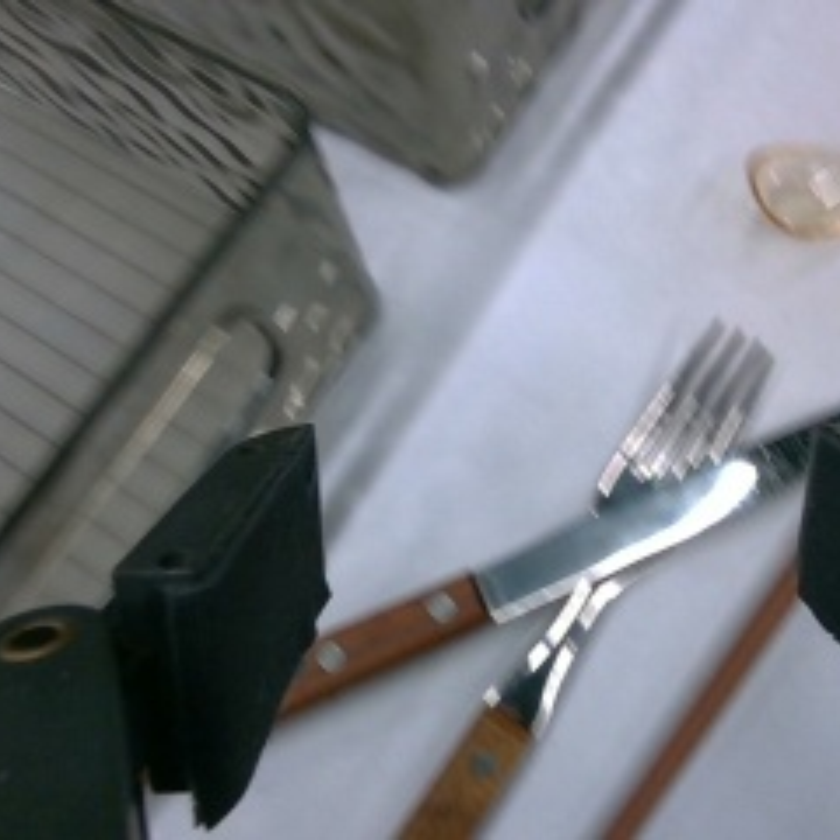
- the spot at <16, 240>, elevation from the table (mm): 0
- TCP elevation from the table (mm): 78
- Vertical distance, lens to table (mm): 189
